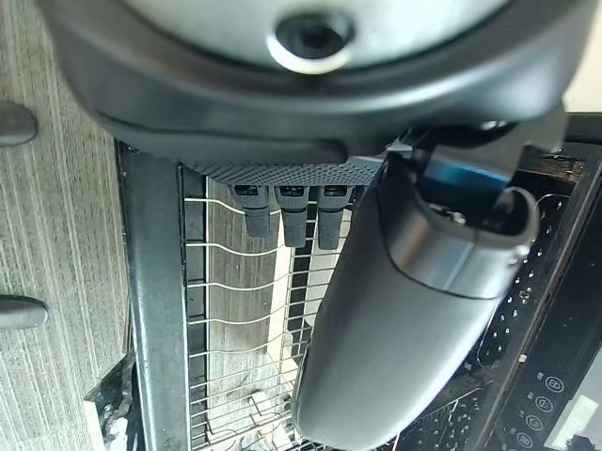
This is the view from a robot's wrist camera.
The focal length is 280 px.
The spot at (135, 229) and the spot at (582, 318): which one is nearer to the camera? The spot at (135, 229).
how far away is the spot at (584, 185) from the camera in this shot About 251 millimetres.
depth of the spot at (108, 250) About 649 millimetres.
How far from the camera would you say the spot at (472, 210) is? About 59 millimetres.
distance camera the spot at (366, 279) About 63 millimetres.
Estimate how far from the lens the spot at (319, 431) is. About 83 millimetres.
